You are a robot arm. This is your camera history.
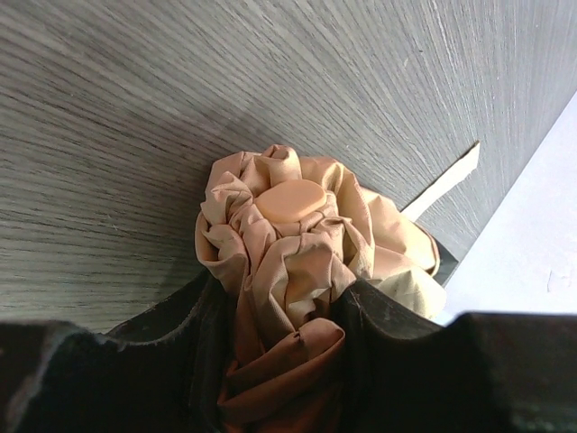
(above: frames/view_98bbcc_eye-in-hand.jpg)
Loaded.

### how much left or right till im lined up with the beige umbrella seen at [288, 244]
0.3 centimetres right.

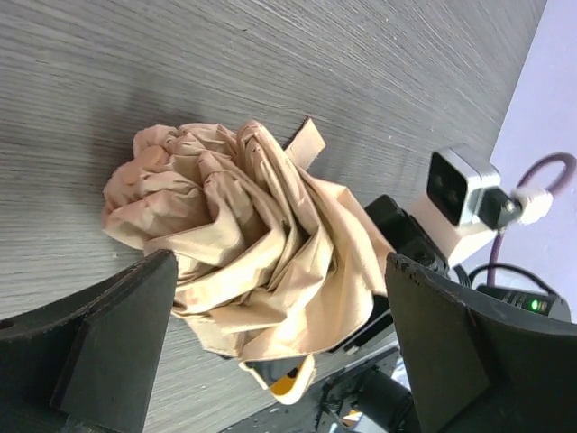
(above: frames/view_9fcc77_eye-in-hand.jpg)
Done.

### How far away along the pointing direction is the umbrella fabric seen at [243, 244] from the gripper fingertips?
0.9 centimetres.

